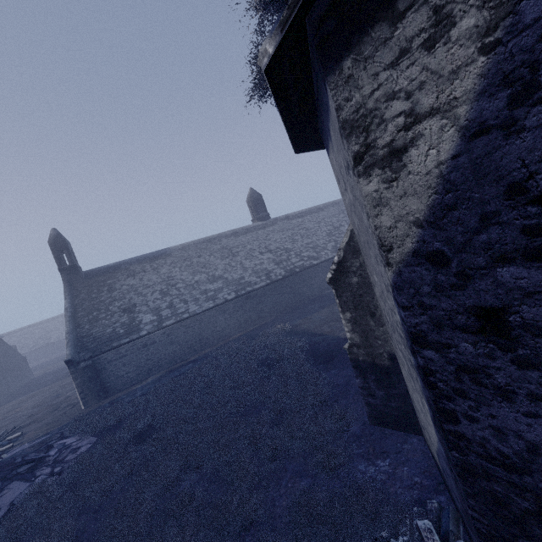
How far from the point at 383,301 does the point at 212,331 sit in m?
17.9

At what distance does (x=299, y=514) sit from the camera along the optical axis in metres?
5.04

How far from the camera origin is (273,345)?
15.2m

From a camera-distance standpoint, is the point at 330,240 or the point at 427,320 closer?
the point at 427,320

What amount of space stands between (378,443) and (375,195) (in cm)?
627

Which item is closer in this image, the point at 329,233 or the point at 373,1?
the point at 373,1

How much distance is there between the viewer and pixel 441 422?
10.4 feet

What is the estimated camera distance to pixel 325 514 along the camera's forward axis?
4.85 metres

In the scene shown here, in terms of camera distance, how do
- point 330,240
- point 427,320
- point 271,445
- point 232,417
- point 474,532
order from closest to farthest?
point 427,320
point 474,532
point 271,445
point 232,417
point 330,240

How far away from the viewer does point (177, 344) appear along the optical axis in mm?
19812

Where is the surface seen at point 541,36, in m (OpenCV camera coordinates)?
(1.60, -1.39, 1.61)

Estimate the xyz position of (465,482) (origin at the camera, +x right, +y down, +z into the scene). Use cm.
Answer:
(226, 246, 315)

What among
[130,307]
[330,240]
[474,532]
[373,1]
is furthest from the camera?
[330,240]

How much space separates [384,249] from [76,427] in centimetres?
1740

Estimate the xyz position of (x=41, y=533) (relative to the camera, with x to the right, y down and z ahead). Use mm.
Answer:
(-5744, 6569, 6770)

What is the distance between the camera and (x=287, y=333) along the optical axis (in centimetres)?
1748

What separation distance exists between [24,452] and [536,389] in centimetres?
1843

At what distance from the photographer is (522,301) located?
2111 mm

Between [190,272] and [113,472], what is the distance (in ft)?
54.5

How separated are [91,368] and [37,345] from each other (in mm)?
66242

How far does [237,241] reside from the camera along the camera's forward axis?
1105 inches

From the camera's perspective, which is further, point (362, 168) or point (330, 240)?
point (330, 240)

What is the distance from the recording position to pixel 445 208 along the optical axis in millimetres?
2367
